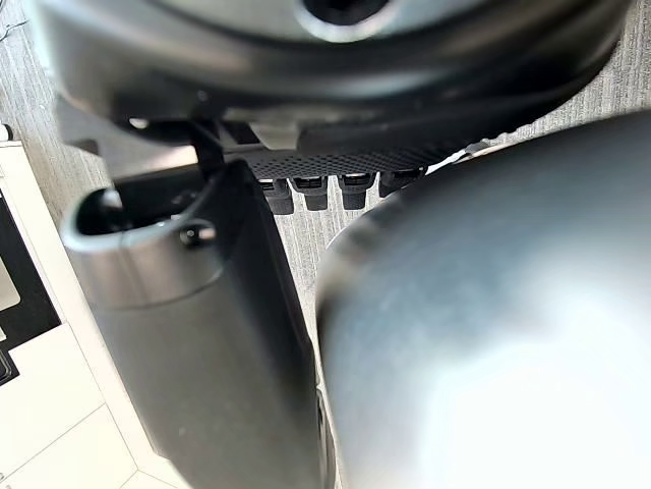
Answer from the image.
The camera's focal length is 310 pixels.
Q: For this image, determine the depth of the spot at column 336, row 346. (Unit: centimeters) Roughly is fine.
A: 7 centimeters
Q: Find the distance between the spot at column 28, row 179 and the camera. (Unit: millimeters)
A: 1129 millimeters
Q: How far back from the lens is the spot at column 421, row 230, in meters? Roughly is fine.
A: 0.07 meters
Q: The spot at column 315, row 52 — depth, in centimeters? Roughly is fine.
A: 4 centimeters
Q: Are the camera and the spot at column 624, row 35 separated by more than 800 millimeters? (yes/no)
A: No
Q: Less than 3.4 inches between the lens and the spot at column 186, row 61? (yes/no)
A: Yes
